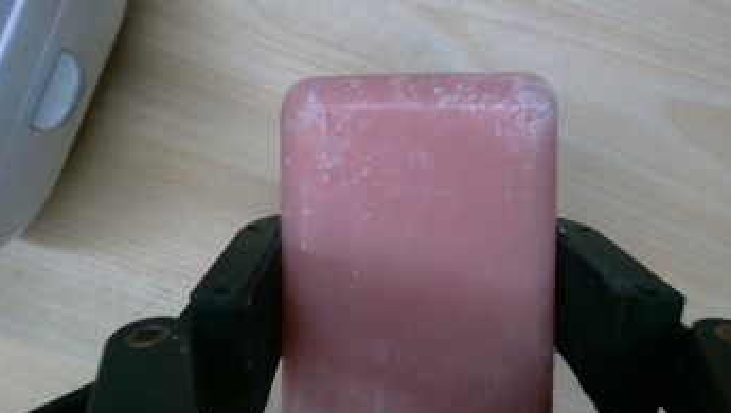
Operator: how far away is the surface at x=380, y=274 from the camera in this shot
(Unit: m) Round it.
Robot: Around 0.08 m.
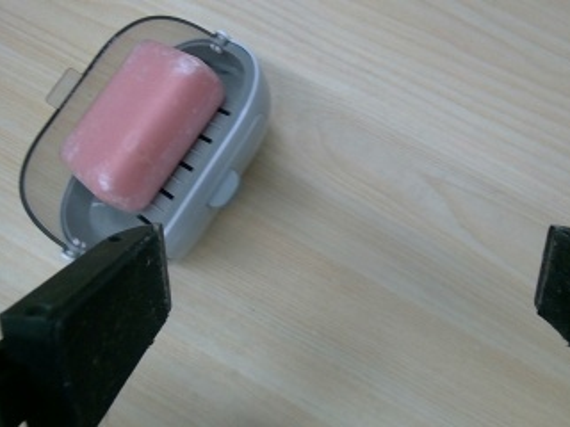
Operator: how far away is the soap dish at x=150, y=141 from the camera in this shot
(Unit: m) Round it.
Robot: Around 0.18 m.
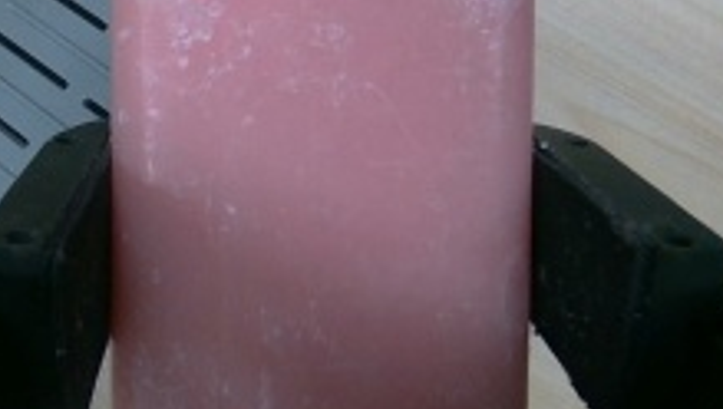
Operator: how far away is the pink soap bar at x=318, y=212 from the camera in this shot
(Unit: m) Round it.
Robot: Around 0.08 m.
